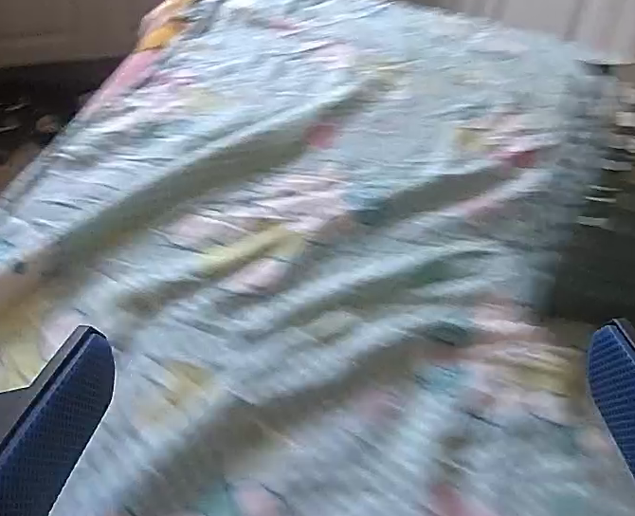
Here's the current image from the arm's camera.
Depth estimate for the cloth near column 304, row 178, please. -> From where the picture was taken, the cloth near column 304, row 178 is about 364 mm away.
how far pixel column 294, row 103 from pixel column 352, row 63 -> distance from pixel column 294, row 103 to pixel column 352, row 63 is roughly 103 mm
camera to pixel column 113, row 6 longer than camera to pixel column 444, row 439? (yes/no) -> yes
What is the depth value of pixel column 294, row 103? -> In camera coordinates, pixel column 294, row 103 has a depth of 430 mm.
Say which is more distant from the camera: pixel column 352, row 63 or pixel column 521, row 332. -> Given pixel column 352, row 63 and pixel column 521, row 332, the farther one from the lens is pixel column 352, row 63.
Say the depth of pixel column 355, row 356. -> Pixel column 355, row 356 appears at a camera distance of 265 mm.
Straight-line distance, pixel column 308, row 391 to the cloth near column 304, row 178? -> Pixel column 308, row 391 and the cloth near column 304, row 178 are 158 mm apart.
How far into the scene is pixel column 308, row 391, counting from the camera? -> Relative to the camera, pixel column 308, row 391 sits at a depth of 247 mm.
